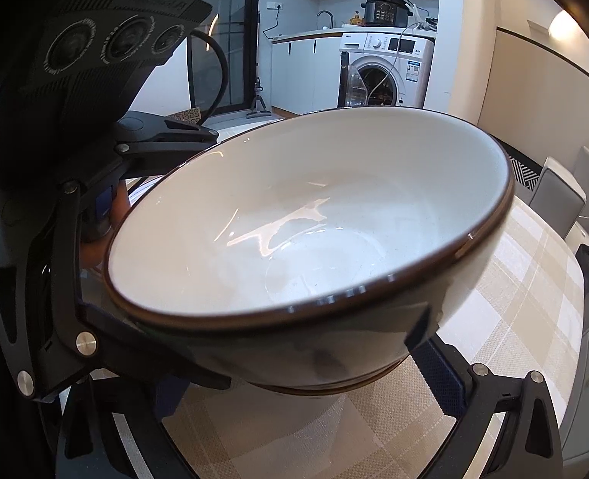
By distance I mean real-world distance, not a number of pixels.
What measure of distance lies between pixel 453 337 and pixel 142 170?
22.1 cm

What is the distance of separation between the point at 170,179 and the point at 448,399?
0.451 feet

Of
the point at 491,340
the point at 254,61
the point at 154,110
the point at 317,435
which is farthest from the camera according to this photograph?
the point at 254,61

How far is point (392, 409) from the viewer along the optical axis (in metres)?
0.097

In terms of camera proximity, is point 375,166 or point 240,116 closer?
point 375,166

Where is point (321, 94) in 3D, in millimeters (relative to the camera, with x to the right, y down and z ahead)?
(190, -1136, 1581)

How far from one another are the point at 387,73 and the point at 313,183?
124.8 cm

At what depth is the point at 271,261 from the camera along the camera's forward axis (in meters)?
0.098

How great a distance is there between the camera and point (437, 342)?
74mm

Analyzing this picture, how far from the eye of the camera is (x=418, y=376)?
0.361 feet

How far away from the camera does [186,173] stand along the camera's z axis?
0.093 meters

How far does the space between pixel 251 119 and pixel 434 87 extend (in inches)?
71.87

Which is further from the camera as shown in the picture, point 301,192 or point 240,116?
point 240,116

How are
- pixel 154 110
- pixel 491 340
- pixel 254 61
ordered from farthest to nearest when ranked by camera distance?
pixel 254 61, pixel 154 110, pixel 491 340

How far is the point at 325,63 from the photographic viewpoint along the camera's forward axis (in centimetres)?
137.2

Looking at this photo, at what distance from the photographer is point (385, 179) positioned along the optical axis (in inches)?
3.74

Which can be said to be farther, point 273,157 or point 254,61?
point 254,61

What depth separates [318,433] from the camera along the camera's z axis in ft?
0.297

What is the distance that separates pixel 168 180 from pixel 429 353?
0.421 feet

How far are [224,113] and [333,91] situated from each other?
50.75 inches

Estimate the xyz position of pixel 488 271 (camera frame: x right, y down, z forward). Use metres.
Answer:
(0.190, 0.029, 0.171)

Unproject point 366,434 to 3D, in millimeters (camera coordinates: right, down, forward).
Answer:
(36, 103, 88)

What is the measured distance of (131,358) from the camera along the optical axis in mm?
46
